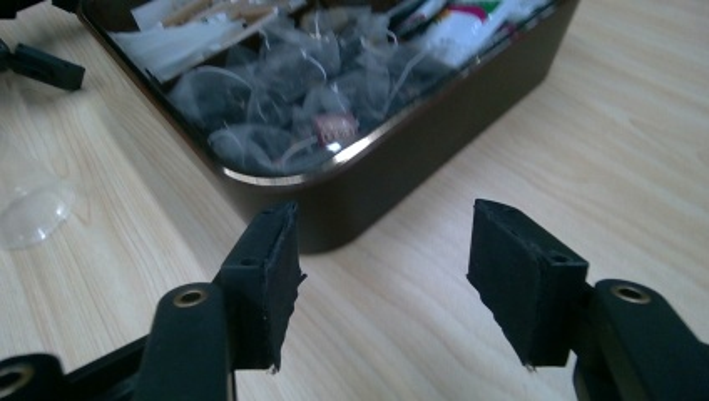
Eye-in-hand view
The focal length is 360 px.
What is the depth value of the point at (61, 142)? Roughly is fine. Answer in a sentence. As far as I can tell, the point at (61, 142) is 261 millimeters from the camera.
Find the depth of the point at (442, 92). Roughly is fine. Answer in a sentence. The z-distance from the camera to the point at (442, 92) is 165 millimeters.
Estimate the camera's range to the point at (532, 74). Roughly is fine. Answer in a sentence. The estimated depth of the point at (532, 74) from the camera is 230 millimeters.
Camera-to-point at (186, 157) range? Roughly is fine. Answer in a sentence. The depth of the point at (186, 157) is 241 millimeters.
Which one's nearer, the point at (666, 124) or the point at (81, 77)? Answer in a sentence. Of the point at (81, 77) and the point at (666, 124), the one nearer the lens is the point at (666, 124).
